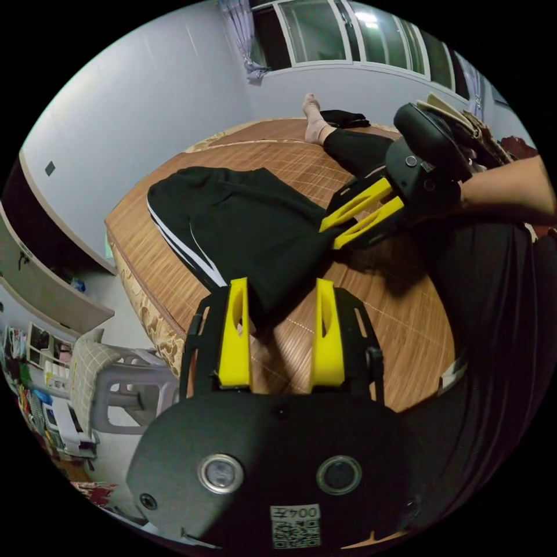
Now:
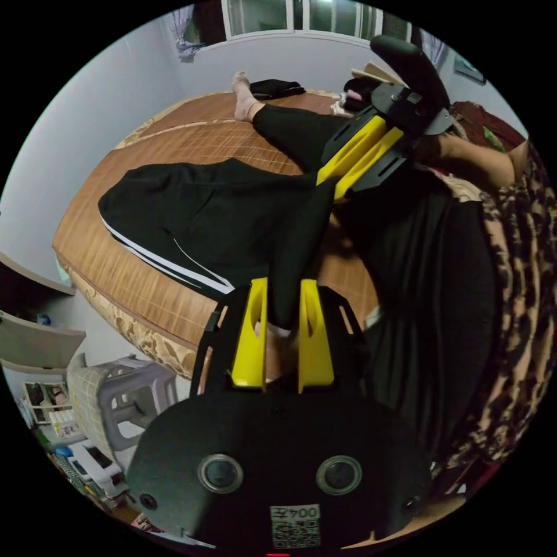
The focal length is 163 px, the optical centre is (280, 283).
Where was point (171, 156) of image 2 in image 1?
[239, 164]
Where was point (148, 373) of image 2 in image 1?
[162, 374]
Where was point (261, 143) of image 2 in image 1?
[333, 165]
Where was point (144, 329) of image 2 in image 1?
[168, 329]
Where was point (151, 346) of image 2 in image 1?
[170, 351]
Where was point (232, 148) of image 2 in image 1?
[304, 165]
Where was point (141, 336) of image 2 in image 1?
[162, 337]
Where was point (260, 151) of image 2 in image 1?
[332, 172]
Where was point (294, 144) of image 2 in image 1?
[370, 166]
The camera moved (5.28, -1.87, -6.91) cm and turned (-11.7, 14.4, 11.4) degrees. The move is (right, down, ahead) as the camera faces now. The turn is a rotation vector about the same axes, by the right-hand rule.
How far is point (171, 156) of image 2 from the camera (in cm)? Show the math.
Match in image 1: (239, 164)
Lens distortion: too large to triangulate
Depth by eye ~ 48.5 cm
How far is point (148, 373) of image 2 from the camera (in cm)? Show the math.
Match in image 1: (162, 374)
Lens distortion: too large to triangulate
Depth by eye ~ 65.9 cm
